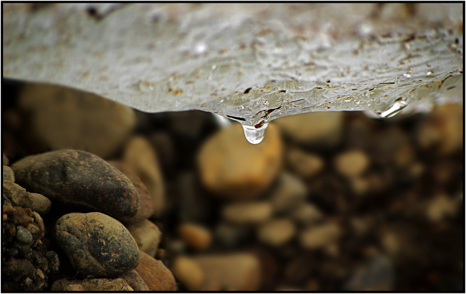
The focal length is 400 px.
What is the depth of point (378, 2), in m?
0.11
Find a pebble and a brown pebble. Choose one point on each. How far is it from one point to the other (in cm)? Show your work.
Pebble: pixel (78, 181), depth: about 10.0 cm
Brown pebble: pixel (195, 235), depth: about 16.0 cm
Gap in the image plane: about 3.6 cm
Depth gap = 16.0 - 10.0 = 6.0 cm
Distance = sqrt(gap in the image plane^2 + depth gap^2) = sqrt(3.6^2 + 6.0^2) = 7.0 cm
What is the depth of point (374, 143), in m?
0.22
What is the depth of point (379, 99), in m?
0.13
